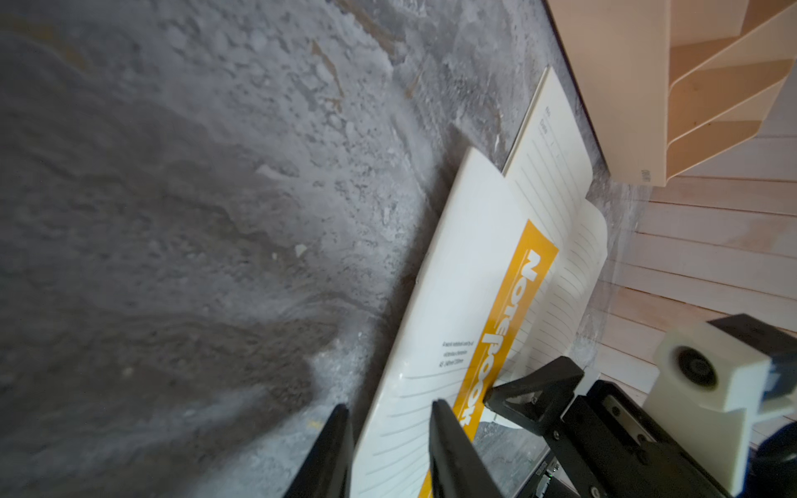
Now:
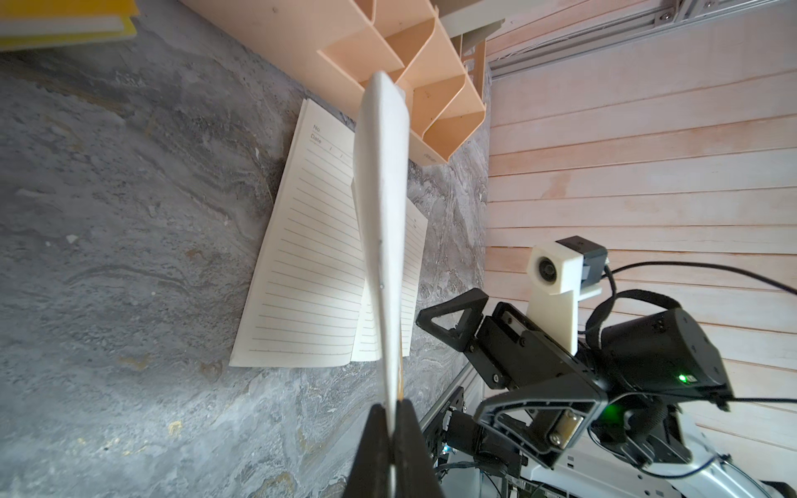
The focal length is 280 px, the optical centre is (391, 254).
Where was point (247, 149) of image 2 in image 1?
[490, 136]
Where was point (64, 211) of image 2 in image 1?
[302, 206]
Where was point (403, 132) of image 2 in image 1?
moved
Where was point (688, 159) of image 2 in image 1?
out of view
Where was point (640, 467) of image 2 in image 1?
out of view
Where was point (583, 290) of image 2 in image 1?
moved
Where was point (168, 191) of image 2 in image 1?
[408, 189]
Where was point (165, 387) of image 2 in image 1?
hidden
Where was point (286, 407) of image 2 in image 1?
hidden
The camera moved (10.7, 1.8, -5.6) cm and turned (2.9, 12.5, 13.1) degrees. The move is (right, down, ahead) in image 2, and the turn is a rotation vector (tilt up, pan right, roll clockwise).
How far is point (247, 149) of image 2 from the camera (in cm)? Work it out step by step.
Match in image 1: (490, 136)
Lens distortion: small
Corrected for the turn = (490, 136) rotated by (-2.9, -12.5, -13.1) degrees = (399, 145)
Shift in x = 399 − 247 = 152 px
Pixels from centre = 399 − 391 = 8 px
Depth = (focal length × move right − pixels from centre × move ahead) ÷ shift = (280 × 10.7 − 8 × (-5.6)) ÷ 152 = (2996 − (-44.8)) ÷ 152 = 3040.8 ÷ 152 = 20.0 cm
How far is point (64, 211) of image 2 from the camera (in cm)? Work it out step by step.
Match in image 1: (302, 206)
Lens distortion: small
Corrected for the turn = (302, 206) rotated by (-2.9, -12.5, -13.1) degrees = (222, 247)
Shift in x = 222 − 64 = 158 px
Pixels from centre = 222 − 391 = -169 px
Depth = (focal length × move right − pixels from centre × move ahead) ÷ shift = (280 × 10.7 − (-169) × (-5.6)) ÷ 158 = (2996 − 946.4) ÷ 158 = 2049.6 ÷ 158 = 13.0 cm
